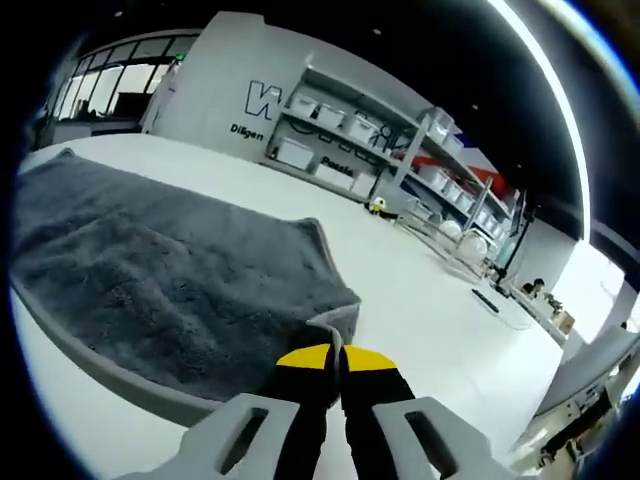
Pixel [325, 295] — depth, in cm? 21cm
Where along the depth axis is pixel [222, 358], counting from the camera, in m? 0.11m
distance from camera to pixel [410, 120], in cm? 198cm
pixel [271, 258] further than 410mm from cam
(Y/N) N
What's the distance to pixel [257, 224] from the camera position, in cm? 30cm
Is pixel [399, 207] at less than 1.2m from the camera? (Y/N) N
